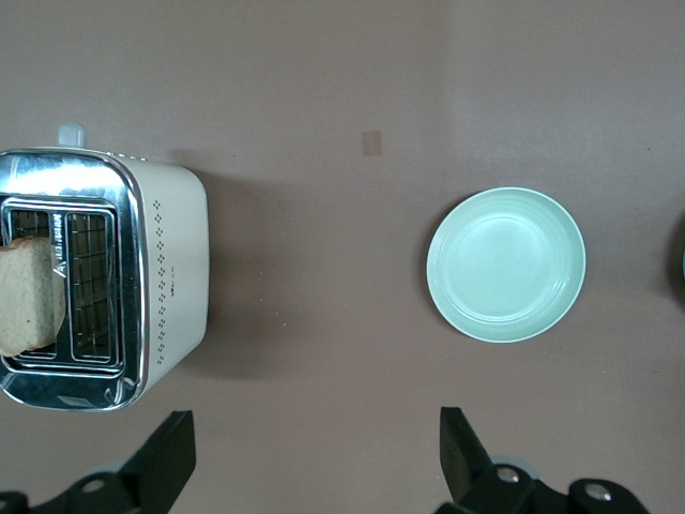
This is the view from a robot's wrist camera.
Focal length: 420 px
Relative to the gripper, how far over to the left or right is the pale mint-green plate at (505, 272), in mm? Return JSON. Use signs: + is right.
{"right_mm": 216}
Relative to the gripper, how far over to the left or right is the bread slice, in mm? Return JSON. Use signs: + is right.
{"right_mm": -275}
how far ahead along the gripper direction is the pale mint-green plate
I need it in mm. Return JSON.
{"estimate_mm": 374}
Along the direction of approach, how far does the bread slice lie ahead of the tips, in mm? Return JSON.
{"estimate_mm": 211}
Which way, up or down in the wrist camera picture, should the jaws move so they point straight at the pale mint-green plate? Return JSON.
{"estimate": "up"}
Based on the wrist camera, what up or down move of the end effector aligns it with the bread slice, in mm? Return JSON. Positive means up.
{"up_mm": 18}
